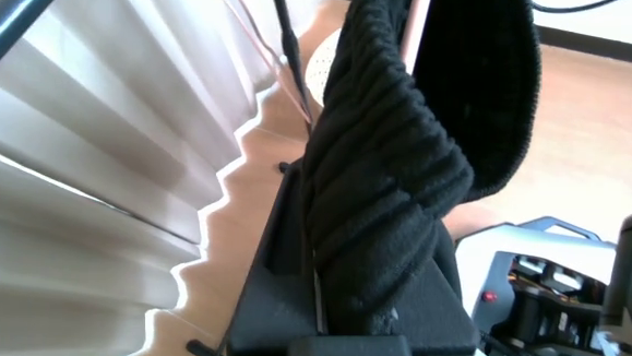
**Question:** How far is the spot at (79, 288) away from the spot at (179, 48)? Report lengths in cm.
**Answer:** 76.9

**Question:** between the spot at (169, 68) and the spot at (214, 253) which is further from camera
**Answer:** spot at (214, 253)

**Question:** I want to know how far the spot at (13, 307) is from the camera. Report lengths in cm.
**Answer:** 81.1

